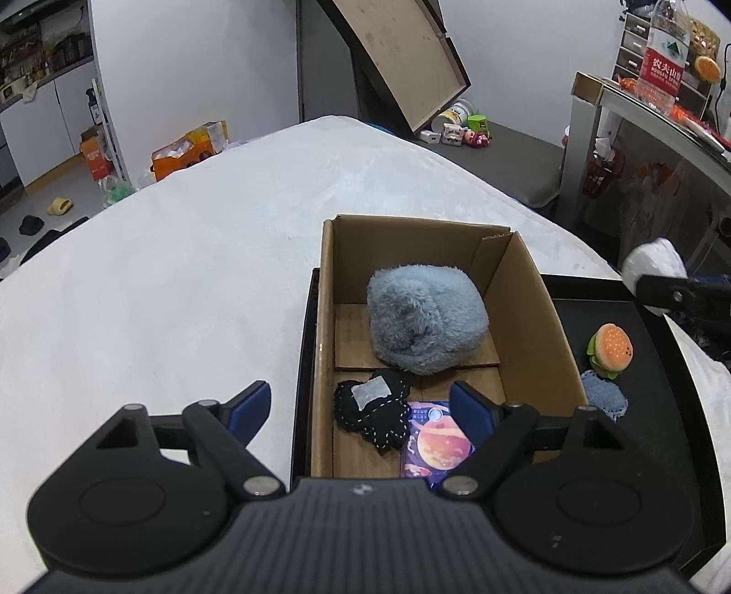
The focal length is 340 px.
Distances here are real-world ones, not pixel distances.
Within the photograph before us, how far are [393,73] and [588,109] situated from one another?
0.43 metres

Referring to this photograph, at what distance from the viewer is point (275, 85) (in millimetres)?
1336

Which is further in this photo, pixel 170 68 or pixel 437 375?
pixel 170 68

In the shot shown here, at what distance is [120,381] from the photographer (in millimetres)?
259

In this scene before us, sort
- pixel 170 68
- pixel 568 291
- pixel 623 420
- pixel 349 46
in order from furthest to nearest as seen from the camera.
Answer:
pixel 170 68 → pixel 349 46 → pixel 568 291 → pixel 623 420

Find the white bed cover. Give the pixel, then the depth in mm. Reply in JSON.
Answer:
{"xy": [182, 273], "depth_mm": 353}

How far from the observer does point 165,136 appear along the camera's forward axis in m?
1.13

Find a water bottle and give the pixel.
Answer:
[662,55]

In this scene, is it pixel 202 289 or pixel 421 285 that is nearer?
pixel 421 285

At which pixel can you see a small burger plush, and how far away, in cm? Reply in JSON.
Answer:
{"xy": [610, 349], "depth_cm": 26.3}

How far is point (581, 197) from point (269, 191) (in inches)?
23.55

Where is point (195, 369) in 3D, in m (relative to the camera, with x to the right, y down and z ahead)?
(-0.148, 0.058, 0.275)

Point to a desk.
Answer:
(662, 123)

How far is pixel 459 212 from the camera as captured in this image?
1.423ft

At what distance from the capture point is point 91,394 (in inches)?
9.70

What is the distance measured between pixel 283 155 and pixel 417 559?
0.60 metres

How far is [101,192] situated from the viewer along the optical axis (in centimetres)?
101.0

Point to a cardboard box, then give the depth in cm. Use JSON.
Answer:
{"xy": [327, 297], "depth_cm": 19.5}

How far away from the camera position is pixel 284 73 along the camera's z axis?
4.348 feet

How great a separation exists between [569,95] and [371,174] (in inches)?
25.49

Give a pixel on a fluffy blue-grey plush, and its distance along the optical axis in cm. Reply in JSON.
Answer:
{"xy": [424, 320], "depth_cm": 21.8}

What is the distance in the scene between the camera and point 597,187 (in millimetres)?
536

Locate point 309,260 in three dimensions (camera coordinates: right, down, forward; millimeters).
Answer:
(-56, -49, 369)
